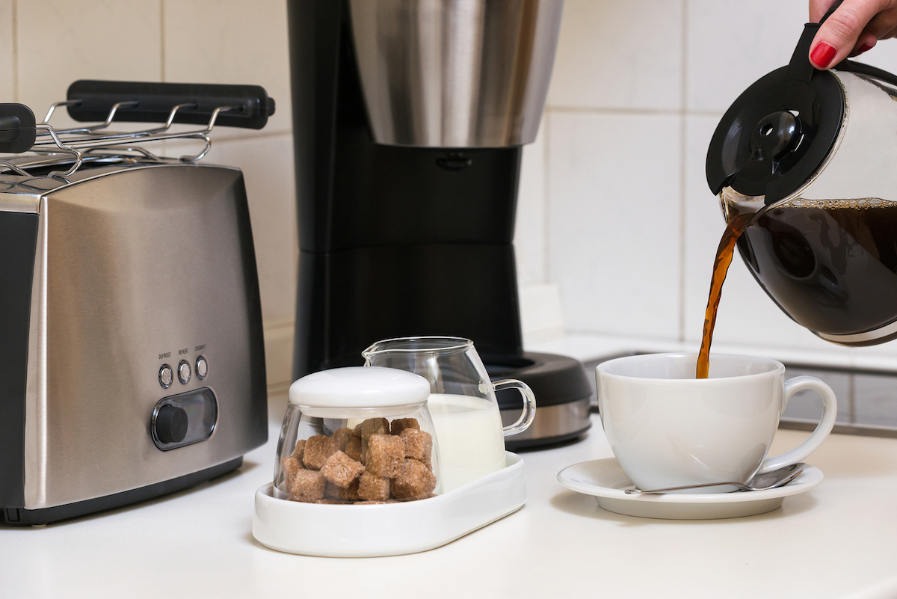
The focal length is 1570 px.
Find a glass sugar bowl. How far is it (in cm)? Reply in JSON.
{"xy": [358, 438], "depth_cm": 82.6}
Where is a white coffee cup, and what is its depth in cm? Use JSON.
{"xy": [700, 418], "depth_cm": 86.1}
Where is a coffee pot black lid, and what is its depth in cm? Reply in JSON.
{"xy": [777, 129], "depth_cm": 86.9}
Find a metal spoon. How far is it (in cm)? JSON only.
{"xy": [749, 485], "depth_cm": 88.7}
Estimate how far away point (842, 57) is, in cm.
88.9
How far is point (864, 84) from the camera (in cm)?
88.8
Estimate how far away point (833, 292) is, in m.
0.90
